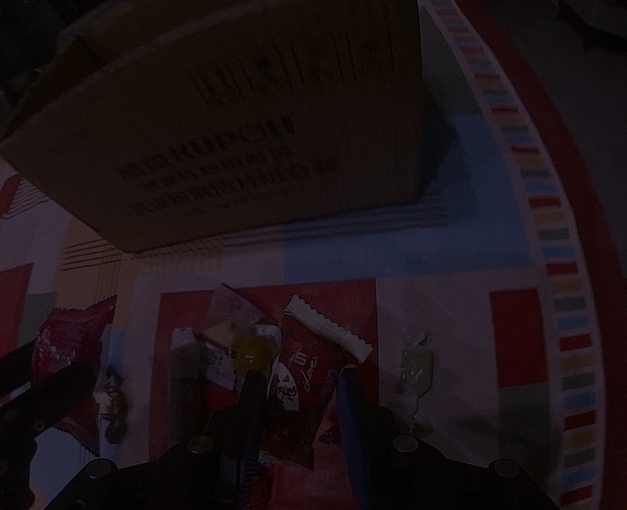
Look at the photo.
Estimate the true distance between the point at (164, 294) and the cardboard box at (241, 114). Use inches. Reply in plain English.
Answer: Approximately 6.2 inches.
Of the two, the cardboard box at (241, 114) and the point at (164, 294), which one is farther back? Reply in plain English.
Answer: My answer is the point at (164, 294).
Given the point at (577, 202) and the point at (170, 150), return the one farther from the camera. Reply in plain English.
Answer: The point at (577, 202) is the farther one.
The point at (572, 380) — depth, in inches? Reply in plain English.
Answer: Around 6.2 inches.
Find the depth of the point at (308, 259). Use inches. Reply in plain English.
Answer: It's roughly 9.0 inches from the lens.
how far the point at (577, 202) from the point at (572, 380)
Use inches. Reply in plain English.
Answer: Just about 5.0 inches.
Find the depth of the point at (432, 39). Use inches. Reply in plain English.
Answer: Somewhere near 12.1 inches.
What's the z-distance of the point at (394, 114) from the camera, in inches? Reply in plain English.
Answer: Depth: 5.9 inches.
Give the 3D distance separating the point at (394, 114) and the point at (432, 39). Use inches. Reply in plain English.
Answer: approx 9.8 inches
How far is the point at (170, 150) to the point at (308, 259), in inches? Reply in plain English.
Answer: Around 4.5 inches, point to point.
